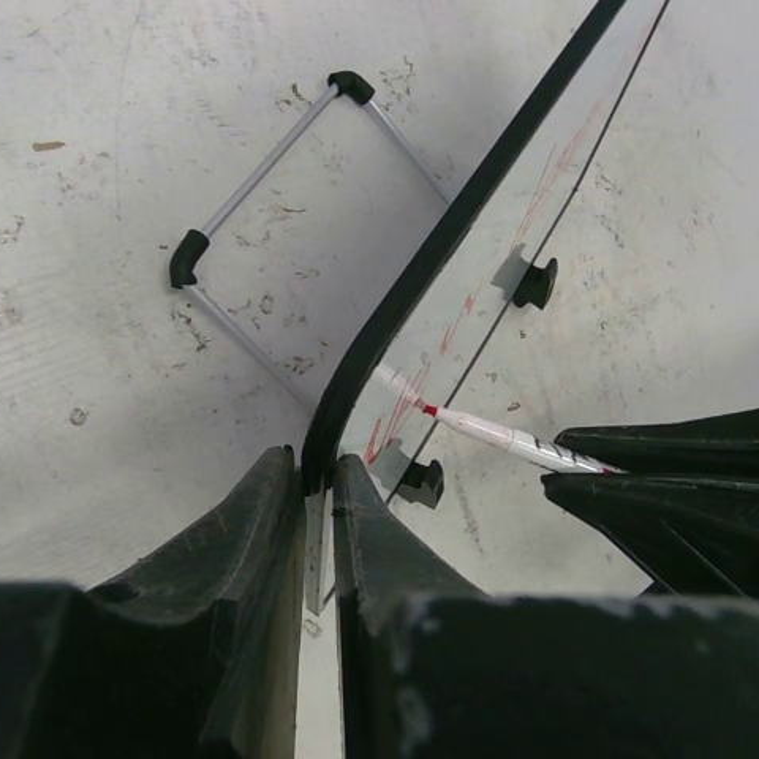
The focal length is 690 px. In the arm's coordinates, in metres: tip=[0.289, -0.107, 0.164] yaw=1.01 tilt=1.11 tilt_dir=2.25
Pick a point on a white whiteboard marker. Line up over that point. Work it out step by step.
White whiteboard marker: pixel (546, 454)
Going straight down, the gripper lands at: (122, 467)
Gap right in the image: about 0.121 m
Gap up in the image: about 0.006 m
Image right, in the arm's axes = (cos(yaw), sin(yaw)) = (cos(1.01), sin(1.01)) = (0.532, 0.847)
Image up, in the arm's axes = (-sin(yaw), cos(yaw)) = (-0.847, 0.532)
Move = gap right * image right + gap up * image up = 0.121 * (0.532, 0.847) + 0.006 * (-0.847, 0.532) = (0.059, 0.106) m
Target = tip + move = (0.289, -0.107) + (0.059, 0.106) = (0.348, -0.001) m
Distance to move = sqrt(0.059^2 + 0.106^2) = 0.121 m
Lined up before moving (within 0.02 m)? 0.121 >= 0.02, so no
